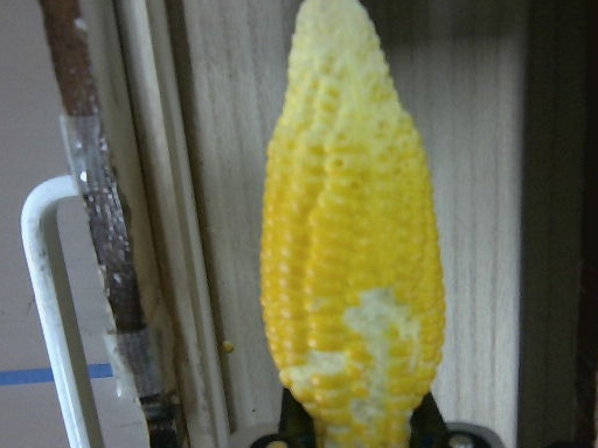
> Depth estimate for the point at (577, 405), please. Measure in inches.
6.3in.
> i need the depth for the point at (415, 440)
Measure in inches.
5.1in.
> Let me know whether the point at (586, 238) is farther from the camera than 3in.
Yes.
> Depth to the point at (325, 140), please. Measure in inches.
4.6in.
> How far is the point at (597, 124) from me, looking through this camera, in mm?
139mm.
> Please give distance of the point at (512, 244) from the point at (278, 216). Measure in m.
0.140m.
